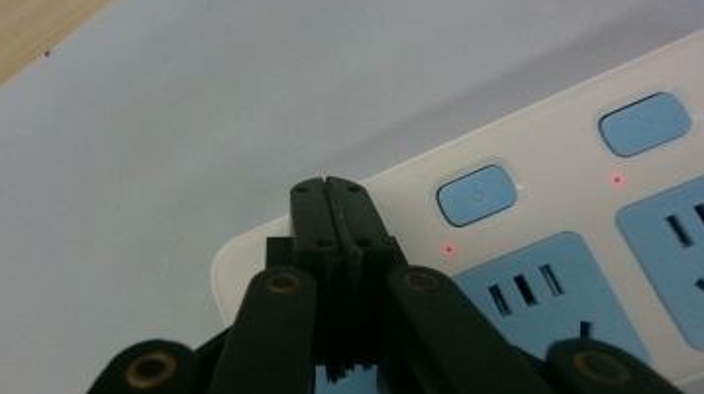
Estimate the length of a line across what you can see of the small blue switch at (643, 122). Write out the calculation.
True span ≈ 1.1 cm
Endpoints: (635, 102), (653, 145)
Span in the image = sqrt((653 - 635)^2 + (145 - 102)^2) = 47 px
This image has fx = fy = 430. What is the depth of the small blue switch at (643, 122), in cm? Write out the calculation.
Depth = focal length * true span / span in the image = 430 * 1.1 / 47 = 10.1 cm
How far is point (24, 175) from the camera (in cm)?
17.2
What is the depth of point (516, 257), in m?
0.10
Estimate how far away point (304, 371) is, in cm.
5.3
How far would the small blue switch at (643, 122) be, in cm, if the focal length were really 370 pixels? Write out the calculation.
Depth = focal length * true span / span in the image = 370 * 1.1 / 47 = 8.7 cm
